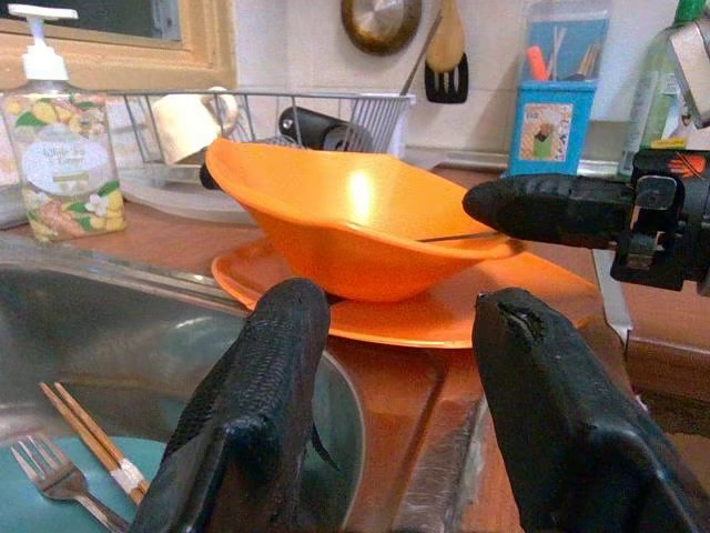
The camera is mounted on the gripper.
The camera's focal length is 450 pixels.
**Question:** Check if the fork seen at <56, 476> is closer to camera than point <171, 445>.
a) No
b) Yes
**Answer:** a

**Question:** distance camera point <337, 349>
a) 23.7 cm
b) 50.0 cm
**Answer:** a

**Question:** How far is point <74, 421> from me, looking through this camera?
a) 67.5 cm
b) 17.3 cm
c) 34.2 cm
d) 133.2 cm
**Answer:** c

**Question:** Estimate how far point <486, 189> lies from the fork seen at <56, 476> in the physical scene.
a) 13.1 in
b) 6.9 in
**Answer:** a

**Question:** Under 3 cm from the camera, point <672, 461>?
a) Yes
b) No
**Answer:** b

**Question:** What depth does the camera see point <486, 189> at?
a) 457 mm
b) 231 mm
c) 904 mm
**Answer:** b

